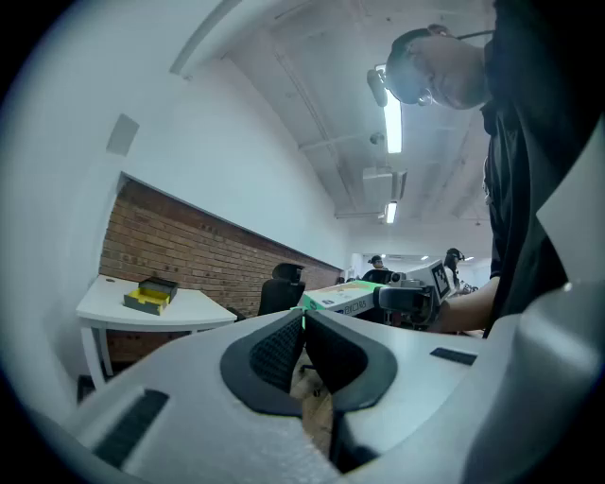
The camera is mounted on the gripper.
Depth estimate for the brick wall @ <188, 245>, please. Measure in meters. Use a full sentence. The brick wall @ <188, 245> appears at a camera distance of 1.01m.
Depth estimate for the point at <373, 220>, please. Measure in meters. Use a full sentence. The point at <373, 220> appears at a camera distance of 4.24m.
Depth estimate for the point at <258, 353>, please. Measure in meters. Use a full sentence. The point at <258, 353> appears at a camera distance of 0.06m.
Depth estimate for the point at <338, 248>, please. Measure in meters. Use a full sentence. The point at <338, 248> appears at a camera distance of 4.10m.
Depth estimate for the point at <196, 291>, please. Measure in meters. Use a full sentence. The point at <196, 291> appears at a camera distance of 1.00m.
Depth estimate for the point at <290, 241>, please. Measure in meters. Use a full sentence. The point at <290, 241> appears at a camera distance of 2.06m.
